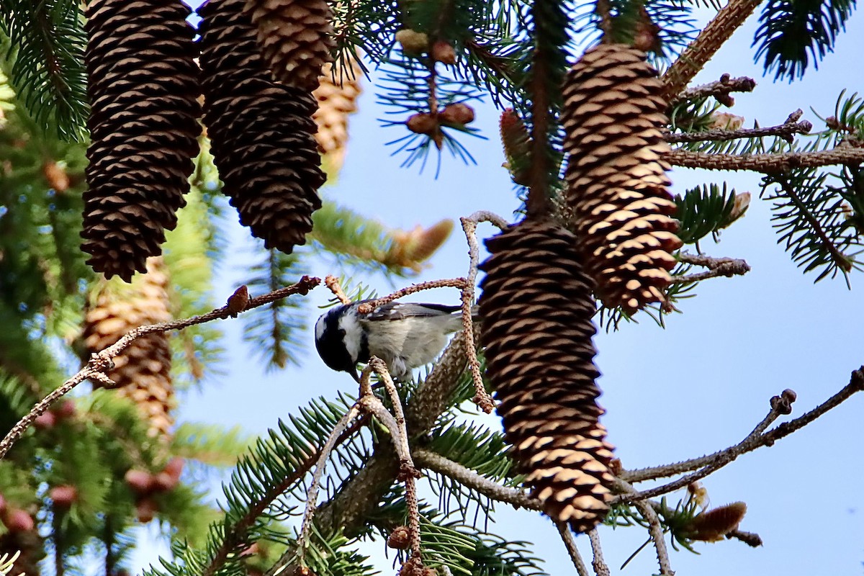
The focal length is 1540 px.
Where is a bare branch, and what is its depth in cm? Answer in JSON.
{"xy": [744, 133], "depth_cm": 80.6}
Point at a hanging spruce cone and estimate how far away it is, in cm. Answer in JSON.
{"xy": [547, 369], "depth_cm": 63.7}
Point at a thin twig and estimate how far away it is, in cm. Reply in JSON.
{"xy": [469, 302], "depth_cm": 73.8}
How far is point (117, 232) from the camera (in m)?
0.684
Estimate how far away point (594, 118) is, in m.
0.615
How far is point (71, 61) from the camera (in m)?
0.826
